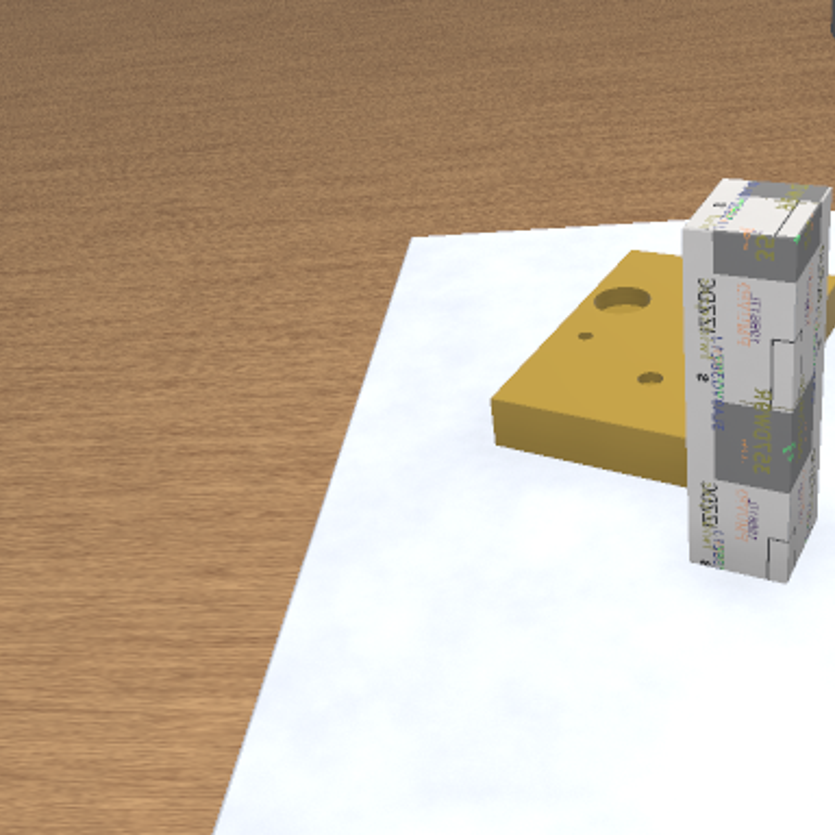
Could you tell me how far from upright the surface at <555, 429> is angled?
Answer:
0 deg
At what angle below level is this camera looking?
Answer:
32 deg
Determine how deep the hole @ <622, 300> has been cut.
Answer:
13 mm
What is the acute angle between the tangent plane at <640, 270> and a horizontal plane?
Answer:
0 deg
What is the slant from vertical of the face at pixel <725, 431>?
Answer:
0 deg
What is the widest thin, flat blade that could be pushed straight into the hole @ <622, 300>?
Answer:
36 mm
